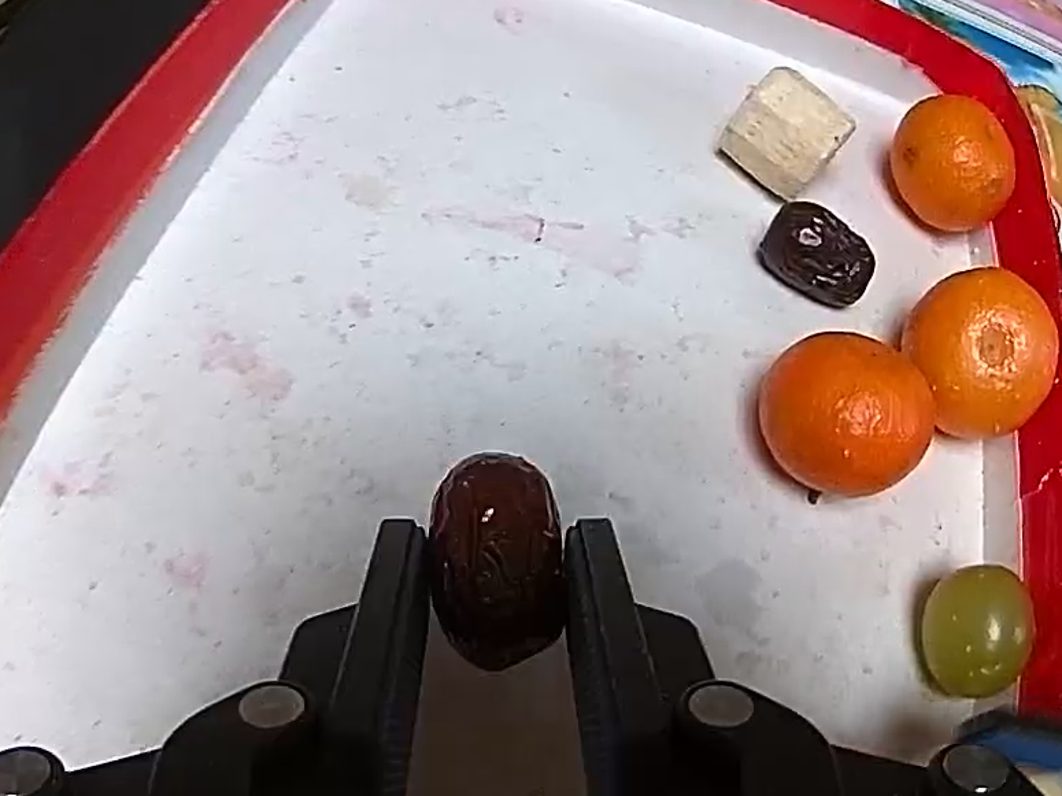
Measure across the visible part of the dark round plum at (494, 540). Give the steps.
True span ~ 3.2 cm
Opposite edges: (491, 453), (501, 671)
Span in pixels = sqrt((501 - 491)**2 + (671 - 453)**2) = 218 px
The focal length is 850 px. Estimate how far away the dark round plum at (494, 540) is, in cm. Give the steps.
Depth = focal length * true span / span in pixels = 850 * 3.2 / 218 = 12.5 cm
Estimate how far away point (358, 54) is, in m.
0.21
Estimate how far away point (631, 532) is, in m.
0.15
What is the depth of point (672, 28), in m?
0.23
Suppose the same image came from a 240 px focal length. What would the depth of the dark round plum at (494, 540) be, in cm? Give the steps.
Depth = focal length * true span / span in pixels = 240 * 3.2 / 218 = 3.5 cm
